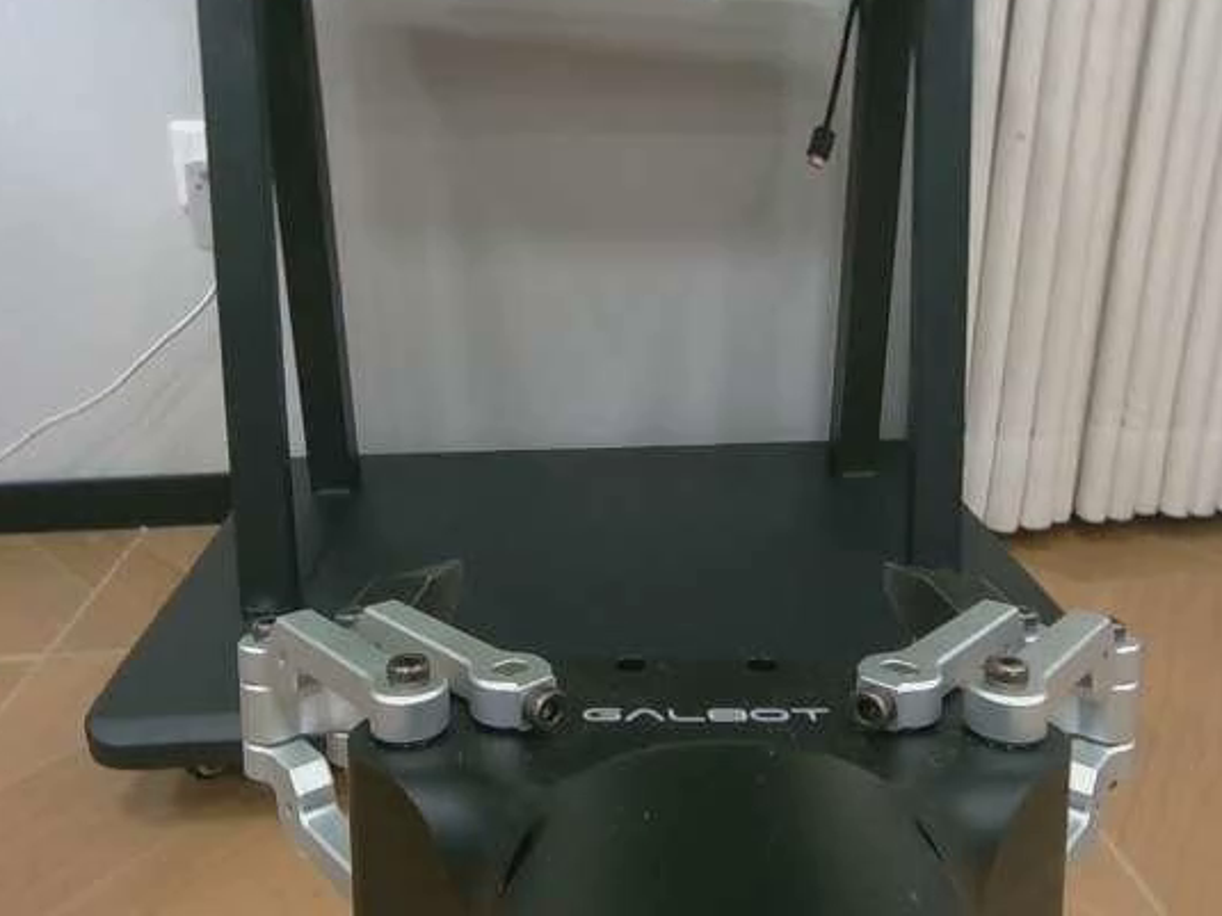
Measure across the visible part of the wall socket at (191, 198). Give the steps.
True span ≈ 12.5 cm
Edges: (185, 119), (196, 246)
Span in the image = √((196 − 185)² + (246 − 119)²) = 127 px
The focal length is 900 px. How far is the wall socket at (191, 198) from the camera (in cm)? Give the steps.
Depth = focal length × true span ÷ span in the image = 900 × 12.5 ÷ 127 = 88.6 cm
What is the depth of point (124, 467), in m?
0.979
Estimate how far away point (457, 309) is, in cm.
96.3
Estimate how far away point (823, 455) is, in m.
0.963
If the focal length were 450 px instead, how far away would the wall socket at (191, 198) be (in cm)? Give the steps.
Depth = focal length × true span ÷ span in the image = 450 × 12.5 ÷ 127 = 44.3 cm
